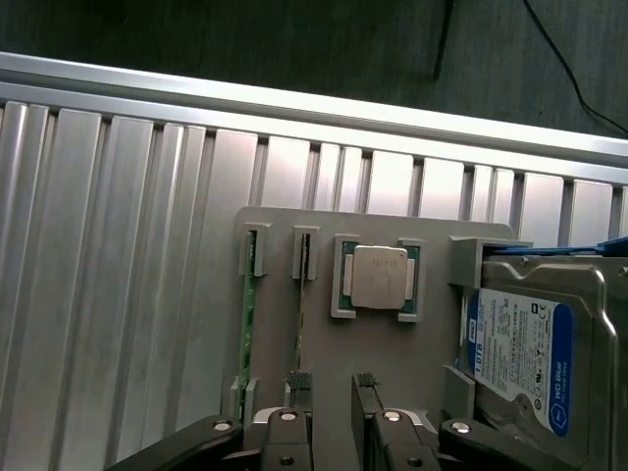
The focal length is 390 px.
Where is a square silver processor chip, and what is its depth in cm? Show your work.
Location: (378, 284)
Edges: (377, 308), (380, 247)
Apparent size = √((380 − 377)² + (308 − 247)²) = 61 px
Actual size ≈ 4.3 cm
Depth = focal length × actual size / apparent size = 390 × 4.3 / 61 = 27.5 cm
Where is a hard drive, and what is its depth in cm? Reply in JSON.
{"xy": [544, 352], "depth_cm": 18.4}
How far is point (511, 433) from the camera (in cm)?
20.7
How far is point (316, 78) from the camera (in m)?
1.15
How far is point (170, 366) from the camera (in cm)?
28.1
